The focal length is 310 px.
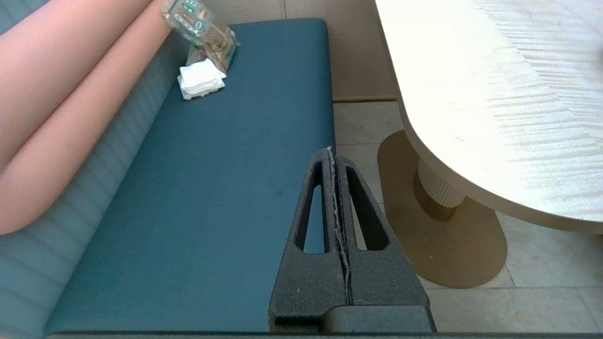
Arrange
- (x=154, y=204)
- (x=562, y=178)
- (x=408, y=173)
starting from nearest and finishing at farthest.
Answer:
1. (x=562, y=178)
2. (x=154, y=204)
3. (x=408, y=173)

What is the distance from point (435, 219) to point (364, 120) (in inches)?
26.26

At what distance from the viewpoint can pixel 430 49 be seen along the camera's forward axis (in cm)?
47.8

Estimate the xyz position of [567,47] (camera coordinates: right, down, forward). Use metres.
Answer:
(0.393, -0.182, 0.455)

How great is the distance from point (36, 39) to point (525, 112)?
2.617 ft

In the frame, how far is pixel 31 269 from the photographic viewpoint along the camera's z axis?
1.770 ft

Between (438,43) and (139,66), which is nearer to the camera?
(438,43)

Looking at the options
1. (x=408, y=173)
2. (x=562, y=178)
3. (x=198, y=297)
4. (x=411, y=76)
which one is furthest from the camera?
(x=408, y=173)

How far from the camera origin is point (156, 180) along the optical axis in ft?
2.453

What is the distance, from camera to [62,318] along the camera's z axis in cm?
53.8

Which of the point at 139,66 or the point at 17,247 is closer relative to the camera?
the point at 17,247

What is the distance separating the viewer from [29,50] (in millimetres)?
539

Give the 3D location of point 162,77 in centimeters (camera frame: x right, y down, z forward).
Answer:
(-45.6, -30.0, 99.4)

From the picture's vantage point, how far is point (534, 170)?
309 mm

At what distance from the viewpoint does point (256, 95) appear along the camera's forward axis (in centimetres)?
96.1

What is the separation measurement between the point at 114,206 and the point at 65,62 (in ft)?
1.029

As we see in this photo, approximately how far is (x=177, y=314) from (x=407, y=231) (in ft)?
2.775

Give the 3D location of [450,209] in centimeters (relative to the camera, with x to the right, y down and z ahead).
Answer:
(52.0, 13.8, 108.4)

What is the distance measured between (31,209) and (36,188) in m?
0.035

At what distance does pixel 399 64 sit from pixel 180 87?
81.6 centimetres

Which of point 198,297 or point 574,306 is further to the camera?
point 574,306

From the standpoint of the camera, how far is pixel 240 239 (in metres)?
0.612

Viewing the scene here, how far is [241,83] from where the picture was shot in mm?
1015
